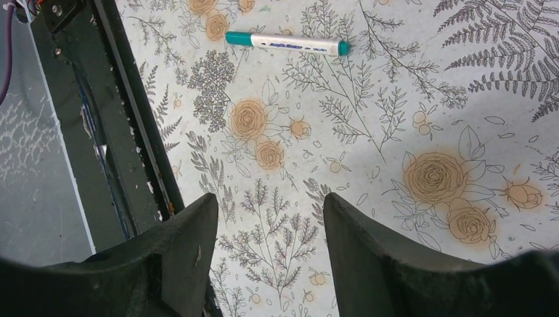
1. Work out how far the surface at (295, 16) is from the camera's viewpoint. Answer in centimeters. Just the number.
29.1
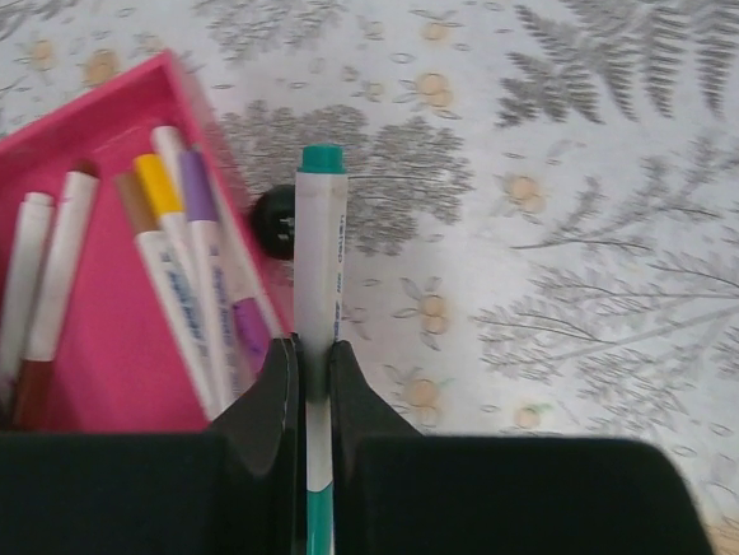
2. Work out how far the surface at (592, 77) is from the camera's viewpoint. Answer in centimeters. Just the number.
23.2
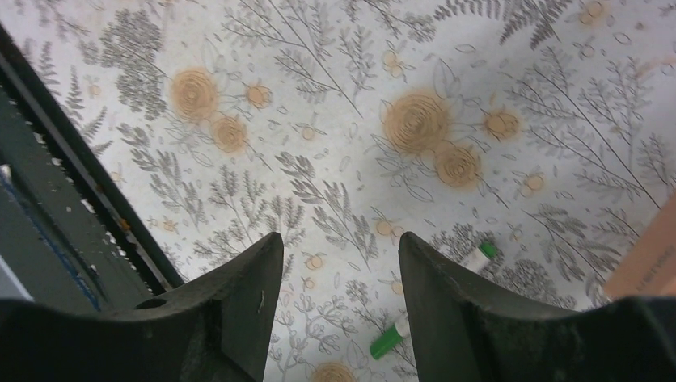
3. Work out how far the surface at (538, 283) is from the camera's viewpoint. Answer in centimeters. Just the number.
24.2
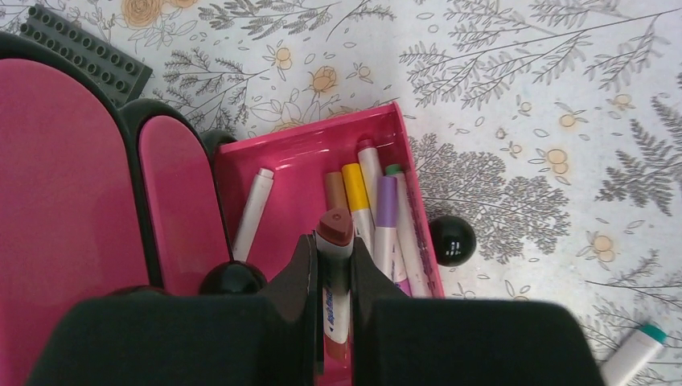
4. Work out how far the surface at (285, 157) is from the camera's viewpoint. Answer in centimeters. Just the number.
23.9
